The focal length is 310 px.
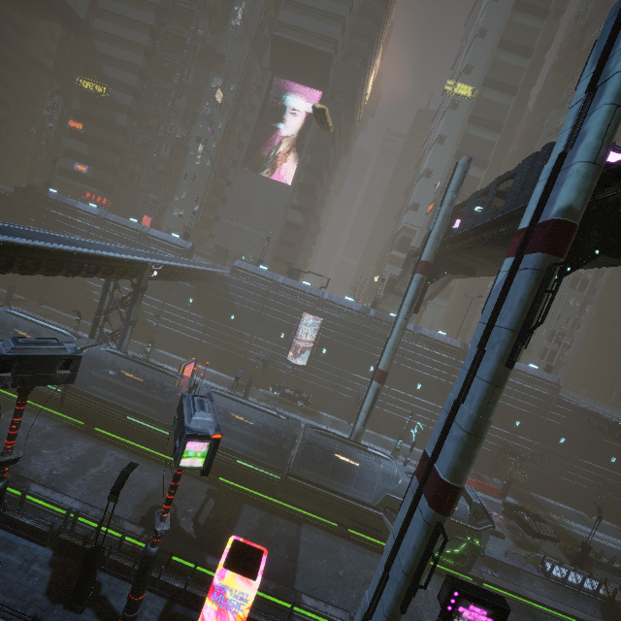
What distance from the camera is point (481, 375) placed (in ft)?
34.0

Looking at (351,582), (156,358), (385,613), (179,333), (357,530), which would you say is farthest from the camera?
(179,333)

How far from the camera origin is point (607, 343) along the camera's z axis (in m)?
59.0

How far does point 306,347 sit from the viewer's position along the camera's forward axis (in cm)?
3831

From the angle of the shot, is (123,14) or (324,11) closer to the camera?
(324,11)

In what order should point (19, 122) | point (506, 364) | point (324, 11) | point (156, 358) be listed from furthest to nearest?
point (19, 122)
point (324, 11)
point (156, 358)
point (506, 364)

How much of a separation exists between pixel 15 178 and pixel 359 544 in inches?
3234

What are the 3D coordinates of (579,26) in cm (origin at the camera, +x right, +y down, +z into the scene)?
(5252, -5536, 6056)

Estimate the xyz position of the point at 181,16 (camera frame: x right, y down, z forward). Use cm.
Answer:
(-1997, -4573, 4822)

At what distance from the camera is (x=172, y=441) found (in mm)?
22484

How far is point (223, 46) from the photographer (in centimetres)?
4844

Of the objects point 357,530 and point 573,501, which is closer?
point 357,530

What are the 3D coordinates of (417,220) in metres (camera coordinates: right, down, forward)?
(18.95, -15.86, 54.88)

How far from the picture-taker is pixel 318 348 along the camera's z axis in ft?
125

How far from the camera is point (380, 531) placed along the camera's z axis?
21234mm

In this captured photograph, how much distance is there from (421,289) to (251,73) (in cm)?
5413

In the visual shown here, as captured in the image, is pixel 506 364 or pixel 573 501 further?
pixel 573 501

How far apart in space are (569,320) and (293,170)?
57.1 m

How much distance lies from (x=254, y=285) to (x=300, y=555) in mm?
26934

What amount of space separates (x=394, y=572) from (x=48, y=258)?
22.0 metres

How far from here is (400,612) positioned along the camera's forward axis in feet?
35.3

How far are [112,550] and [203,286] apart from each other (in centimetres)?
2880

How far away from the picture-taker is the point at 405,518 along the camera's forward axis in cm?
1156
